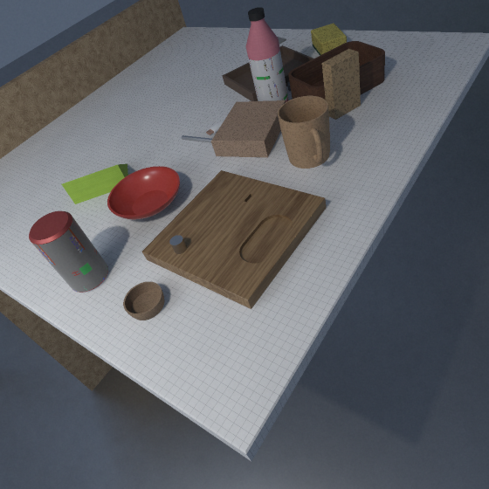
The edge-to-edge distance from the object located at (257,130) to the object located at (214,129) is 2.1 cm.
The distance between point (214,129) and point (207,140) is 3.4 cm.
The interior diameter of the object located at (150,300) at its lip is 5.3 cm.
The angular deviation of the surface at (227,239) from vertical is 90°.
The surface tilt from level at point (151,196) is 0°.
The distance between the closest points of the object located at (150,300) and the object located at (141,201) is 13.7 cm.
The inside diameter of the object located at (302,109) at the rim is 8.0 cm.
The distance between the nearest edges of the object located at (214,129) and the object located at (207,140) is 1.4 cm.
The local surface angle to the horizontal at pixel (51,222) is 0°.
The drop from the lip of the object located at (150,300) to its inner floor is 1.7 cm.
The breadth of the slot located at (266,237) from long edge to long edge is 5.4 cm.
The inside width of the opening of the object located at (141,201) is 12.9 cm.
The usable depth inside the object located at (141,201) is 3.1 cm.
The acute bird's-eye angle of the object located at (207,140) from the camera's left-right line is 28°.
